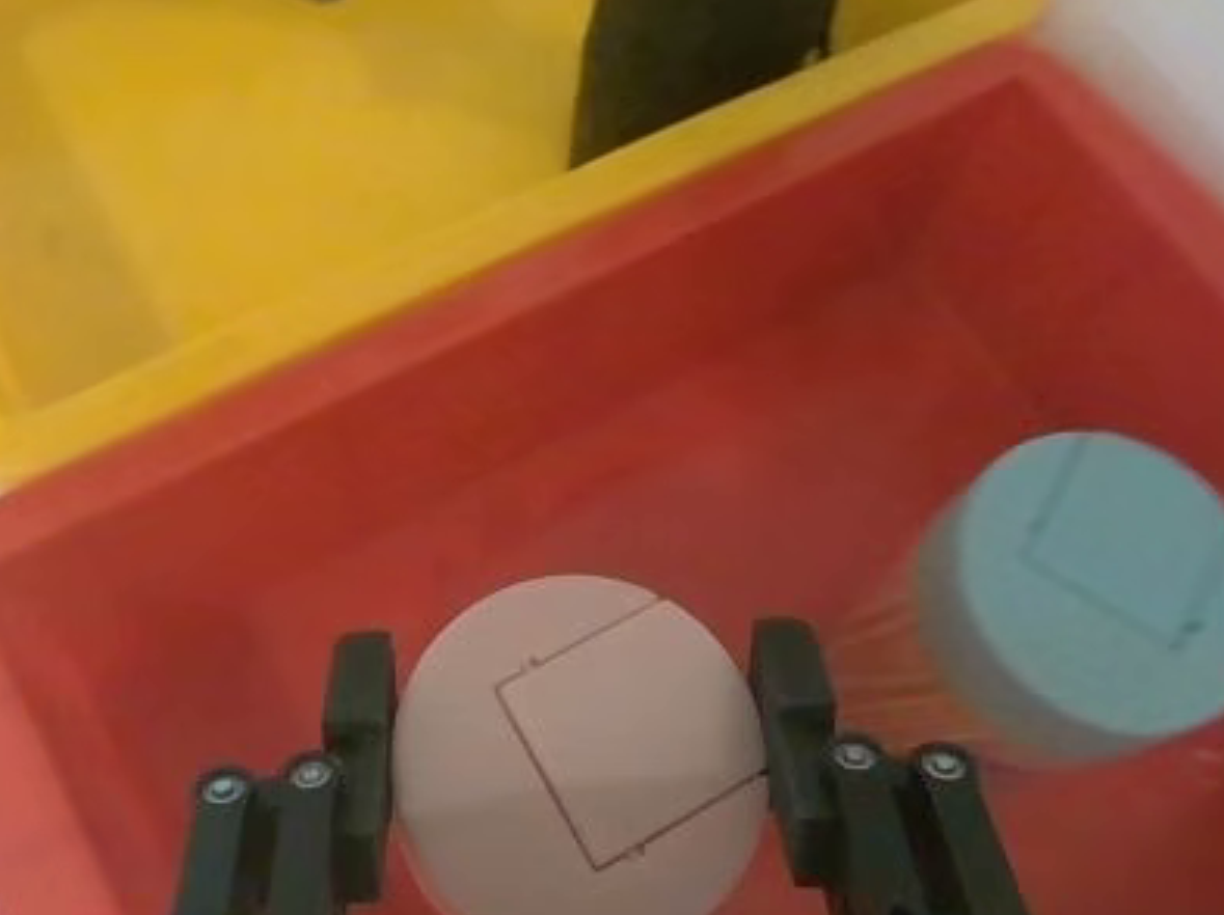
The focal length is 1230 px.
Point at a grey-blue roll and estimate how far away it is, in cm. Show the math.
Position in the image: (1088, 586)
Edges: (975, 481), (1213, 719)
Apparent size = sqrt((1213 - 975)**2 + (719 - 481)**2) = 337 px
Actual size ~ 4.8 cm
Depth = focal length * actual size / apparent size = 1230 * 4.8 / 337 = 17.5 cm
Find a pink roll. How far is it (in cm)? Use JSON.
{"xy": [568, 760], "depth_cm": 16.5}
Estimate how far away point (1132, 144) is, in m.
0.243
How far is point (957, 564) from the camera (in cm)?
18.7
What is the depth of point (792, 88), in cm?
24.1
